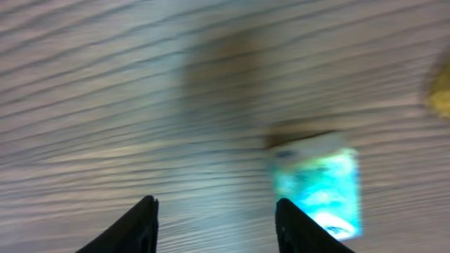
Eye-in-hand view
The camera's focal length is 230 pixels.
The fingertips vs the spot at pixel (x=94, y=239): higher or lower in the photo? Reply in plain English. The fingertips are higher in the photo.
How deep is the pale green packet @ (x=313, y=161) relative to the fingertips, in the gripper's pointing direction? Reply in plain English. 4.9 centimetres or so.
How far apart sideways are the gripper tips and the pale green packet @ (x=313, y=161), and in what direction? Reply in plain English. My estimate is 5.6 centimetres right.
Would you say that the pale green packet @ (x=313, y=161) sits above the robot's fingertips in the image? Yes.
